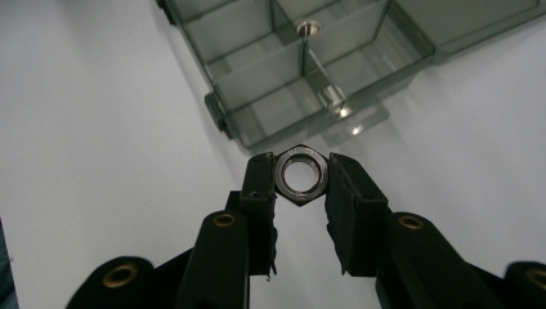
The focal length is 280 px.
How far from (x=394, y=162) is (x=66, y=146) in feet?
0.808

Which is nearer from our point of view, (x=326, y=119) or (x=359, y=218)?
(x=359, y=218)

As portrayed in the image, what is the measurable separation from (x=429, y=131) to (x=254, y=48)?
0.146 meters

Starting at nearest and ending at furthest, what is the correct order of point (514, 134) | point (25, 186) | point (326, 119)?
point (326, 119)
point (514, 134)
point (25, 186)

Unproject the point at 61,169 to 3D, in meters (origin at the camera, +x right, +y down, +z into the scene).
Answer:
(-0.161, 0.011, 0.212)

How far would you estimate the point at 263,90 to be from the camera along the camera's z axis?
204 mm

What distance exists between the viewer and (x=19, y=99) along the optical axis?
9.19 inches

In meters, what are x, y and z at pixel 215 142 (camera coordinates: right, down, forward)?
(-0.042, -0.009, 0.207)

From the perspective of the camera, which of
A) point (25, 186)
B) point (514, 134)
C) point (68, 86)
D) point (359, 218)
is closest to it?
point (359, 218)

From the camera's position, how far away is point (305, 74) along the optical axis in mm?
212

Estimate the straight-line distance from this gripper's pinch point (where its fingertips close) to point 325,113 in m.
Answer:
0.063

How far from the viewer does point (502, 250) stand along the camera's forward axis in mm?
170

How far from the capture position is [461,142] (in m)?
0.192

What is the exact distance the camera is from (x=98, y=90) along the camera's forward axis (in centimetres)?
22.9

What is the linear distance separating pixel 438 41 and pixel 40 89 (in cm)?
32.5

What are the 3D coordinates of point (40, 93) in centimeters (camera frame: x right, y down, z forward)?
(-19.5, -5.1, 23.3)

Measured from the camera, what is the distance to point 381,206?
69 mm

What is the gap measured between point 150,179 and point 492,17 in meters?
0.287

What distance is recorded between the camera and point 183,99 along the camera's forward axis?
0.219 m

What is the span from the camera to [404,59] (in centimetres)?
20.3

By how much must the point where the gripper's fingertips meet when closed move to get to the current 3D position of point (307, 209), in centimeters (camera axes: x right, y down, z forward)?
(1.4, 3.0, 7.5)

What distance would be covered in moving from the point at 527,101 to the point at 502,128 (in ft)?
0.093

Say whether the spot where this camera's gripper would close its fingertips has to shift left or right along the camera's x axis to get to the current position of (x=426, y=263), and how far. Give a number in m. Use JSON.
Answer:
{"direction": "right", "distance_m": 0.021}

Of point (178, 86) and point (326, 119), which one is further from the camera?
point (178, 86)

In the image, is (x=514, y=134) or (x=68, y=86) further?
(x=68, y=86)

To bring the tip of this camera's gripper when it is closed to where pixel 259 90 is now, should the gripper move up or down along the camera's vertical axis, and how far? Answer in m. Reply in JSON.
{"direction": "up", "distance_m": 0.052}

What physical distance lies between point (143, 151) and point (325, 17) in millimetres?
180
